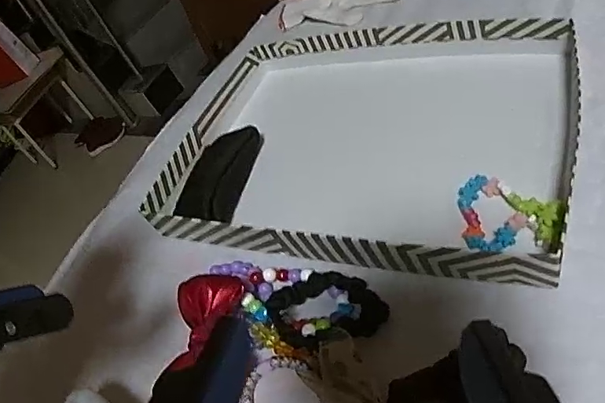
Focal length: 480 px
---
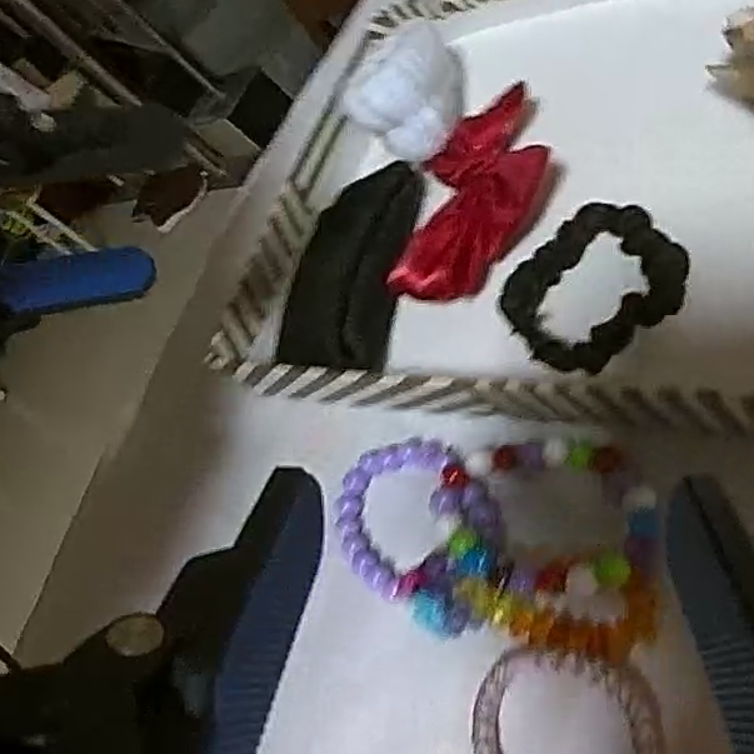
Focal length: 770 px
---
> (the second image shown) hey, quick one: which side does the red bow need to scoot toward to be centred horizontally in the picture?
left
